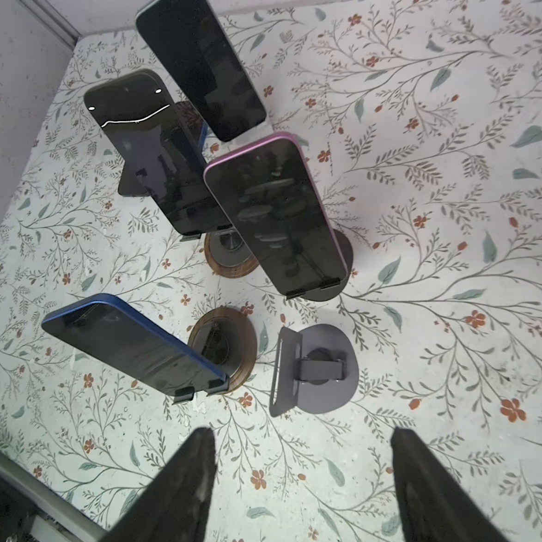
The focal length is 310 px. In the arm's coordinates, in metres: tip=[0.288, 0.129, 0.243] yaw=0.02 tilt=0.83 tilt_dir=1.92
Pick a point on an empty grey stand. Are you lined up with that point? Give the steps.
Empty grey stand: at (315, 369)
Going straight down, the gripper lands at: (381, 394)
Error right in the image ≈ -0.050 m
Error up in the image ≈ 0.022 m
Image right, in the arm's axes = (cos(yaw), sin(yaw)) = (cos(0.02), sin(0.02)) = (1.000, 0.020)
Image up, in the arm's axes = (-sin(yaw), cos(yaw)) = (-0.020, 1.000)
Move = error right · image right + error up · image up = -0.050 · (1.000, 0.020) + 0.022 · (-0.020, 1.000) = (-0.050, 0.021) m
Target = tip + move = (0.288, 0.129) + (-0.050, 0.021) = (0.238, 0.150) m
Length of the move = √((-0.050)² + 0.021²) = 0.054 m
Lined up (within 0.02 m)? 0.054 ≥ 0.02, so no
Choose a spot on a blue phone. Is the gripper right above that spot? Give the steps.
Blue phone: at (131, 344)
Going straight down, the gripper lands at: (381, 394)
Error right in the image ≈ -0.176 m
Error up in the image ≈ 0.042 m
Image right, in the arm's axes = (cos(yaw), sin(yaw)) = (cos(0.02), sin(0.02)) = (1.000, 0.020)
Image up, in the arm's axes = (-sin(yaw), cos(yaw)) = (-0.020, 1.000)
Move = error right · image right + error up · image up = -0.176 · (1.000, 0.020) + 0.042 · (-0.020, 1.000) = (-0.177, 0.038) m
Target = tip + move = (0.288, 0.129) + (-0.177, 0.038) = (0.111, 0.167) m
Length of the move = √((-0.177)² + 0.038²) = 0.181 m
Lined up (within 0.02 m)? 0.181 ≥ 0.02, so no
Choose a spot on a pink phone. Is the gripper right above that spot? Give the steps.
Pink phone: at (276, 216)
Going straight down, the gripper lands at: (381, 394)
Error right in the image ≈ -0.054 m
Error up in the image ≈ 0.128 m
Image right, in the arm's axes = (cos(yaw), sin(yaw)) = (cos(0.02), sin(0.02)) = (1.000, 0.020)
Image up, in the arm's axes = (-sin(yaw), cos(yaw)) = (-0.020, 1.000)
Move = error right · image right + error up · image up = -0.054 · (1.000, 0.020) + 0.128 · (-0.020, 1.000) = (-0.057, 0.127) m
Target = tip + move = (0.288, 0.129) + (-0.057, 0.127) = (0.231, 0.256) m
Length of the move = √((-0.057)² + 0.127²) = 0.139 m
Lined up (within 0.02 m)? 0.139 ≥ 0.02, so no
